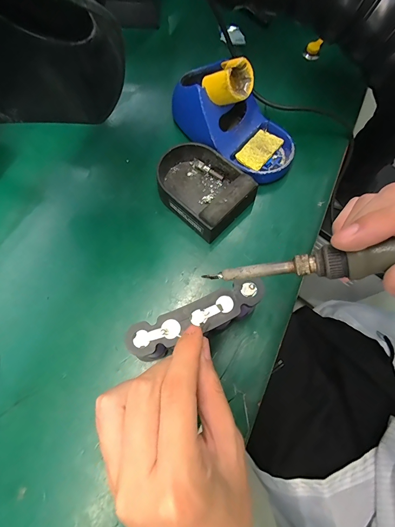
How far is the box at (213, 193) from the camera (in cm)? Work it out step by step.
Edges: (165, 153), (237, 217)
True size ~ 10.4 cm
Size in pixels = sqrt((237 - 165)**2 + (217 - 153)**2) = 96 px
Focal length ~ 300 px
Distance = focal length * true size / size in pixels = 300 * 10.4 / 96 = 32.5 cm
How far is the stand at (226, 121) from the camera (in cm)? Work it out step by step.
Edges: (201, 66), (266, 184)
True size ~ 14.7 cm
Size in pixels = sqrt((266 - 201)**2 + (184 - 66)**2) = 135 px
Distance = focal length * true size / size in pixels = 300 * 14.7 / 135 = 32.7 cm
